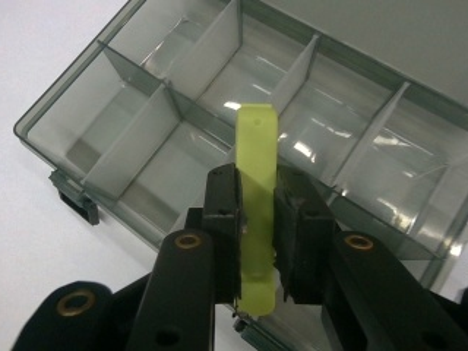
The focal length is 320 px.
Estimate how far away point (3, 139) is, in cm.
20.2
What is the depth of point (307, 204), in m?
0.08
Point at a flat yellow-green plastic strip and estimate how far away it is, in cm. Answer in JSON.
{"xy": [258, 146], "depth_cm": 8.8}
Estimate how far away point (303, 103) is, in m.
0.19
